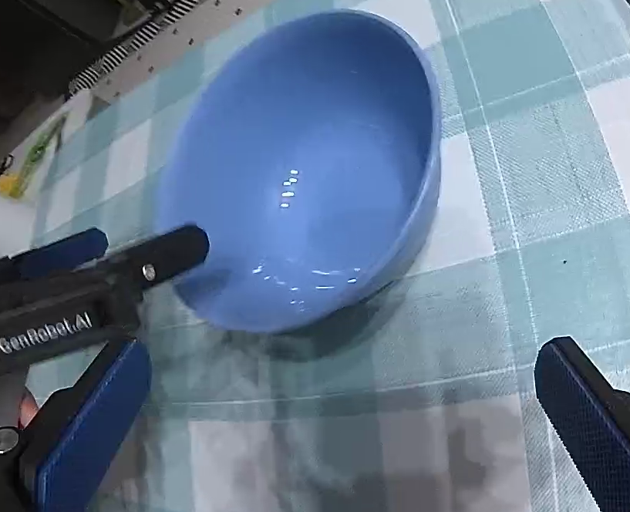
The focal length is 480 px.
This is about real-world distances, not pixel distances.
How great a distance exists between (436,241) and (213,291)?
119mm

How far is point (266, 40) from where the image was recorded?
242 mm

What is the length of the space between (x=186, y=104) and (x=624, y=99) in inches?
14.29

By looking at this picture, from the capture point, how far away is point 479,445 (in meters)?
0.208

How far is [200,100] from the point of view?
0.256m

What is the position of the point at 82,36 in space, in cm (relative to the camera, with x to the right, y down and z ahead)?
(-91.4, -81.9, 153.2)

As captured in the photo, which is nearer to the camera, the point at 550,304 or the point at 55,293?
the point at 55,293

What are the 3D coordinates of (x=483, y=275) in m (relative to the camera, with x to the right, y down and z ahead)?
(0.084, 0.011, 0.229)

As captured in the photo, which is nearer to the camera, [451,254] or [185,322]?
[451,254]

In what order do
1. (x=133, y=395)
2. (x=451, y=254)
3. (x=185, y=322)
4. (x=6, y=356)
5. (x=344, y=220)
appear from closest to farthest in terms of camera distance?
(x=133, y=395)
(x=6, y=356)
(x=451, y=254)
(x=344, y=220)
(x=185, y=322)

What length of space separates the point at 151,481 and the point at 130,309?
23.5 centimetres

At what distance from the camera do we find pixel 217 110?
25.8cm

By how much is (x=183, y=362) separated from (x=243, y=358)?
58 millimetres

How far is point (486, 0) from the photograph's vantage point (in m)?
0.265

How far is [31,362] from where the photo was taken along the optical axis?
0.446ft

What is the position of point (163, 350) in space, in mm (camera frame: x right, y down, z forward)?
(-116, 74, 348)

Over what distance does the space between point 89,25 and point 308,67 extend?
1.755 meters

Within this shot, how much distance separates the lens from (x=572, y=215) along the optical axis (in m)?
0.209

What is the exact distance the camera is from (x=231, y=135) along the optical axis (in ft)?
0.876

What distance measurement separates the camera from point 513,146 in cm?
23.5

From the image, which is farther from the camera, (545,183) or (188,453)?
(188,453)

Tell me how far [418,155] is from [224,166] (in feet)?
0.365

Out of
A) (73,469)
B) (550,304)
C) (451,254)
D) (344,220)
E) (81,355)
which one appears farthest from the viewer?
(81,355)
